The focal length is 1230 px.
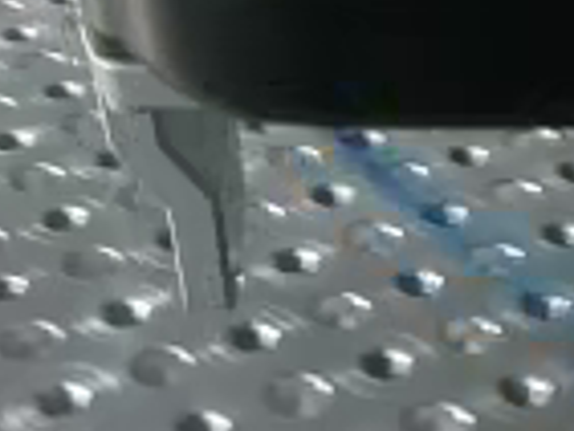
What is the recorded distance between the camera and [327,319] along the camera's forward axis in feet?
0.60

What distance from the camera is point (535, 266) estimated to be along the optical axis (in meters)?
0.20

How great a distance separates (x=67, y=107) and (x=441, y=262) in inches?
3.28

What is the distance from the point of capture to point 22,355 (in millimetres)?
178

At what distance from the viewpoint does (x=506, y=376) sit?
17.3cm

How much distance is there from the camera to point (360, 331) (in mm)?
182

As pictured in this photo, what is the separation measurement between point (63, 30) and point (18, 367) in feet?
0.36

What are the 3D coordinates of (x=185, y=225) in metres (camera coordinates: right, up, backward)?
(-0.013, -0.001, -0.162)

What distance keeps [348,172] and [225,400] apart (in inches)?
2.42

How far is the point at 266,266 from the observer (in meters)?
0.20

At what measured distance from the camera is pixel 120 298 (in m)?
0.19

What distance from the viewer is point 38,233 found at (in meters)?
0.20

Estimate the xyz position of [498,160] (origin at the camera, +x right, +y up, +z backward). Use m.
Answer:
(0.038, 0.010, -0.221)

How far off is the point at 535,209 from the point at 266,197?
4.6cm

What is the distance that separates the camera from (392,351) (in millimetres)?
177

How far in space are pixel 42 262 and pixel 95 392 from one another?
0.03 metres

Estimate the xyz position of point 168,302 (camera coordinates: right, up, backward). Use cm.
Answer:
(-1.8, -1.3, -18.7)
